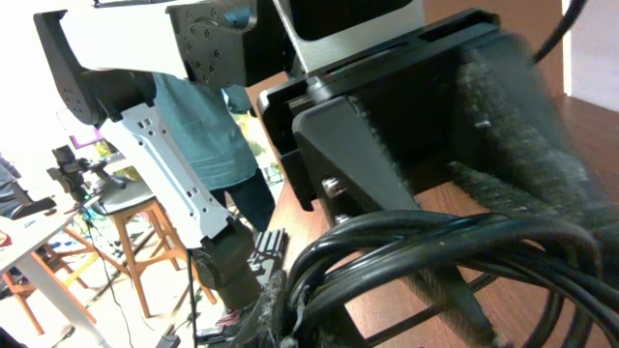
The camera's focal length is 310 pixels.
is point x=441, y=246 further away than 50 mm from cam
yes
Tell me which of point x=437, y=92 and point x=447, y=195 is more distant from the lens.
Point x=447, y=195, by depth.
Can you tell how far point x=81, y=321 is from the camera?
Its depth is about 1483 mm.
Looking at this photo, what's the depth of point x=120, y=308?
2035 mm or so.
